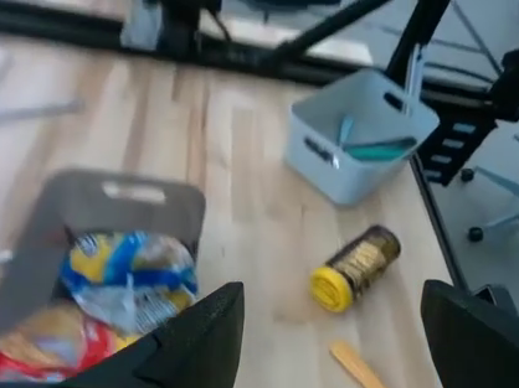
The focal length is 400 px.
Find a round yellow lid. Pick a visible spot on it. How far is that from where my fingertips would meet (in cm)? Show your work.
Where the fingertips would meet: pixel (336, 297), depth: about 11.0 cm
Round yellow lid: pixel (333, 293), depth: about 40.7 cm
Forward = object depth - fingertip depth = 40.7 - 11.0 = 29.7 cm
Right of the fingertips: about 2.5 cm
Down from the fingertips: about 4.8 cm
Distance = sqrt(forward^2 + right^2 + down^2) = sqrt(29.7^2 + 2.5^2 + 4.8^2) = 30.2 cm
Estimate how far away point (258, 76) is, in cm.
66.2
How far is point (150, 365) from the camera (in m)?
0.063
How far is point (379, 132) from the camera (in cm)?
62.8
